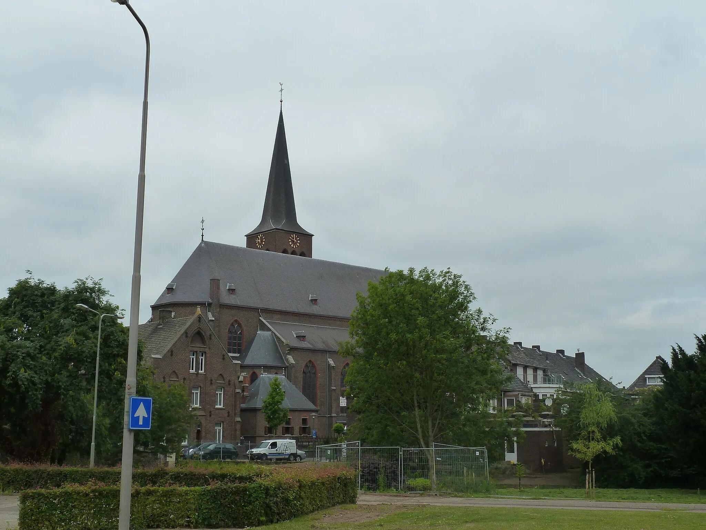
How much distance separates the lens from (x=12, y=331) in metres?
32.9

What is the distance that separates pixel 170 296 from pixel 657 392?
4264cm

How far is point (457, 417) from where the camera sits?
3447cm

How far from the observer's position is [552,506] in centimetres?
2172

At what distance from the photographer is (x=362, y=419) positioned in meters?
36.2

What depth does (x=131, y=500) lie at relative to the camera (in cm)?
1658

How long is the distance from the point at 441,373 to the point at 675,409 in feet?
41.3

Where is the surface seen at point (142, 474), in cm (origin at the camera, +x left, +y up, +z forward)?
(535, -534, 1889)

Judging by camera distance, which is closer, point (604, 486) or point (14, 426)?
point (14, 426)

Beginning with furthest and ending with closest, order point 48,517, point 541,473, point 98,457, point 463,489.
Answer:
point 541,473, point 98,457, point 463,489, point 48,517

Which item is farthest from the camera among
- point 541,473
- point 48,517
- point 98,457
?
point 541,473

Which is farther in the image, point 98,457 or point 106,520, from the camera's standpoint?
point 98,457

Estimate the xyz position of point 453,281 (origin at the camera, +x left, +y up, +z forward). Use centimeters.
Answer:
(-467, -76, 3444)

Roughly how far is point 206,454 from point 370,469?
67.6 ft

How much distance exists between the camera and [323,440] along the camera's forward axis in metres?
59.4

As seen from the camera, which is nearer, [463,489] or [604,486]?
[463,489]

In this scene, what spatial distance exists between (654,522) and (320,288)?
62476 mm

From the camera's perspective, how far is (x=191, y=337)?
5872 cm

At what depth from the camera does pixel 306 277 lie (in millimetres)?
77812

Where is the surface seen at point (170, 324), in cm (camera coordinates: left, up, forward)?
(1477, -482, 6012)

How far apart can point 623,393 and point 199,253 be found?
134 feet

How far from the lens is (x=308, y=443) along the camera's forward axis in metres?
58.2

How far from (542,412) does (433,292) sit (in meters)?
26.3
